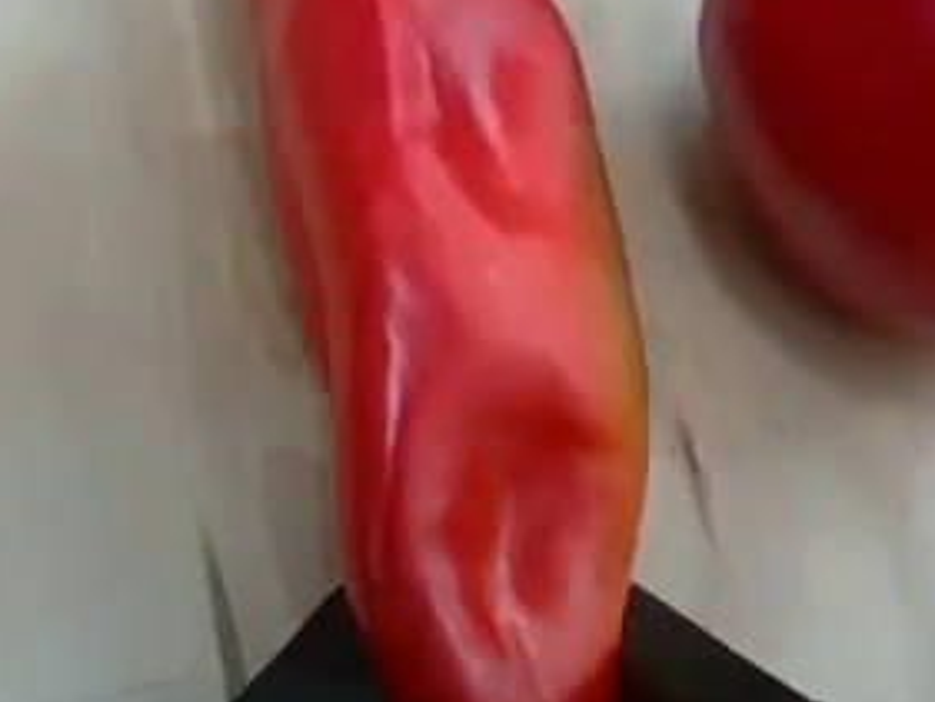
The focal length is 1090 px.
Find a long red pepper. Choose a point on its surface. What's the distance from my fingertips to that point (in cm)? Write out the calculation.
Where the fingertips would meet: pixel (506, 635), depth ≈ 10.9 cm
Long red pepper: pixel (434, 158), depth ≈ 9.4 cm
Ahead = object depth - fingertip depth = 9.4 - 10.9 = -1.5 cm
Right of the fingertips ≈ -0.8 cm
Down from the fingertips ≈ -4.4 cm
Distance = √(ahead² + right² + down²) = √((-1.5)² + (-0.8)² + (-4.4)²) = 4.7 cm
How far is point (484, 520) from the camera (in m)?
0.087
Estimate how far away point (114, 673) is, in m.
0.108
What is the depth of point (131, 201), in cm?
12.7
